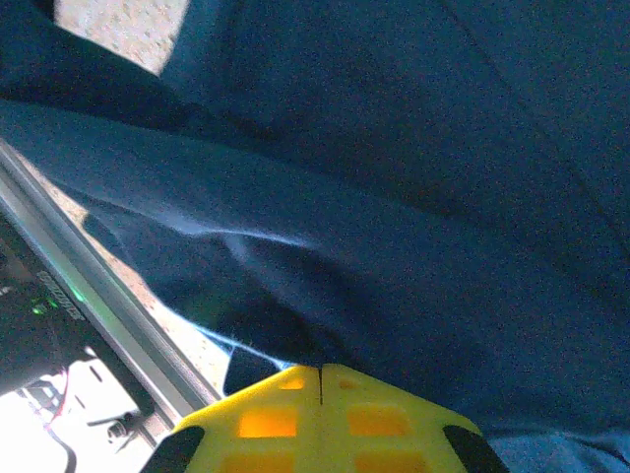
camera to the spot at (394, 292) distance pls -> 0.114 m
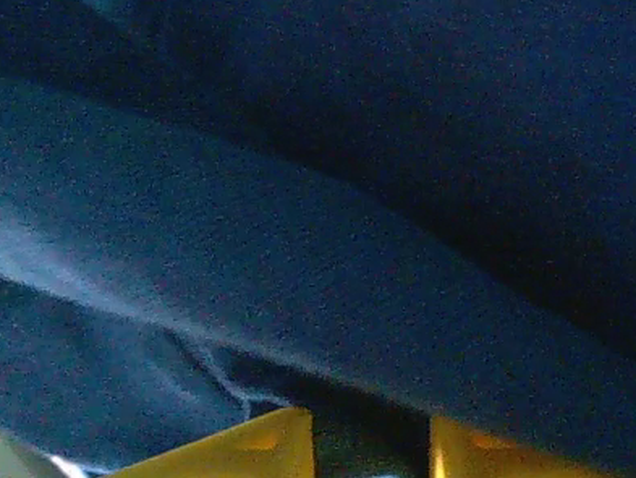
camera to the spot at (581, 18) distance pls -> 0.076 m
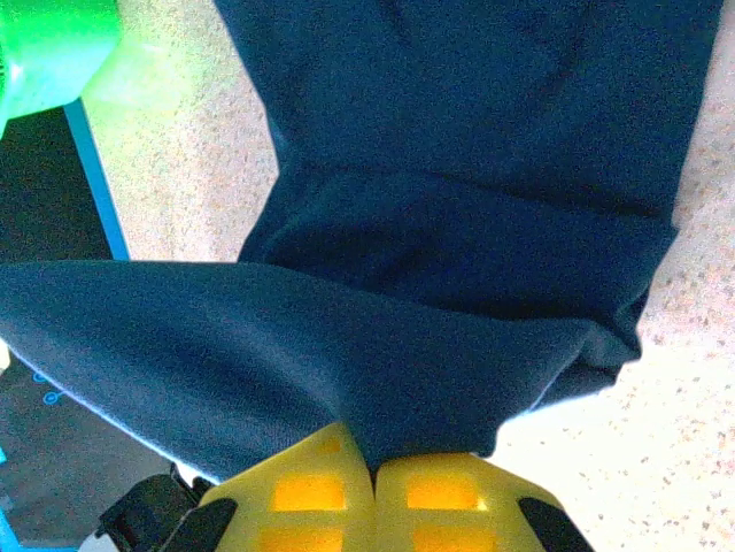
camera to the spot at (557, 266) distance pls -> 0.182 m
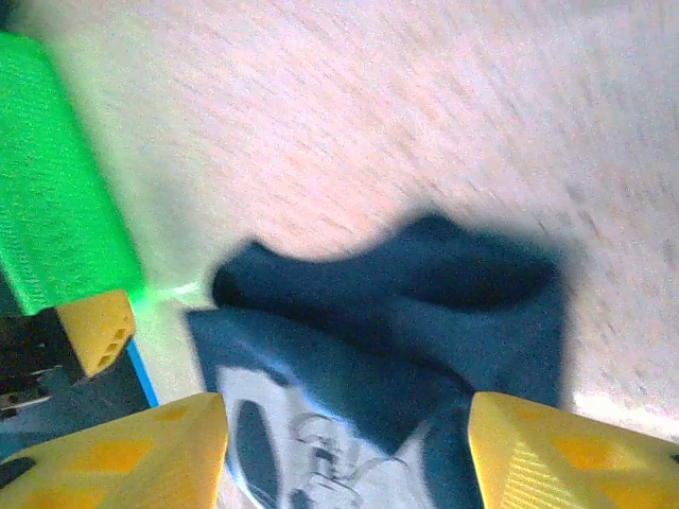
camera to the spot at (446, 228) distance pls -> 0.168 m
